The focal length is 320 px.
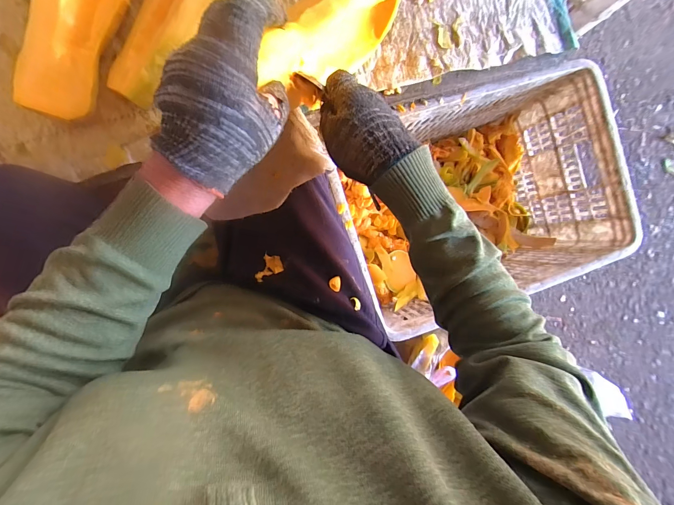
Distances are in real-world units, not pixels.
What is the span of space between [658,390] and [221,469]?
4.413 feet

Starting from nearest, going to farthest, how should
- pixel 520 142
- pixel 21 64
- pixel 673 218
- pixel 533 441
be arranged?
pixel 533 441
pixel 21 64
pixel 520 142
pixel 673 218

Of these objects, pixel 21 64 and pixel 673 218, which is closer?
pixel 21 64

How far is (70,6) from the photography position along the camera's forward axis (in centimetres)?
40.3

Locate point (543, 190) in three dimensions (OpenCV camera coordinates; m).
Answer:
(0.468, -0.142, 0.719)

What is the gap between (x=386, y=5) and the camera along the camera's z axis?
44.8 cm

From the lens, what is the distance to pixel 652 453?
3.291 feet

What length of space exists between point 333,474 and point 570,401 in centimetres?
17.4

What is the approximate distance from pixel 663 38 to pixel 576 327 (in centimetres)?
81.2

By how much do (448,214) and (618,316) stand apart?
977mm

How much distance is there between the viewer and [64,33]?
1.314 ft

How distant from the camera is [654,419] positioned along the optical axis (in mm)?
987

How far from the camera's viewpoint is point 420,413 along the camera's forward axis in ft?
0.711

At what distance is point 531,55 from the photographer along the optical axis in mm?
504

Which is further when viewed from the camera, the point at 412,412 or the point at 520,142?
the point at 520,142

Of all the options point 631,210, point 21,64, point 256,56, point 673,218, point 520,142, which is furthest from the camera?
point 673,218

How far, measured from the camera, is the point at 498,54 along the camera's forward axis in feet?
1.636

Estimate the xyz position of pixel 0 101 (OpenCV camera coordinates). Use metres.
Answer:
(-0.457, -0.206, 0.431)

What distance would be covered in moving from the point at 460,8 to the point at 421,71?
4.80 inches

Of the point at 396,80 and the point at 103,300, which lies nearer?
the point at 103,300

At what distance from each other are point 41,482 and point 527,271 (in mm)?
683

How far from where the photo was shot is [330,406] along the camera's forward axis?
8.27 inches

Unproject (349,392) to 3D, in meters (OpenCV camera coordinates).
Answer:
(0.008, 0.095, 0.215)
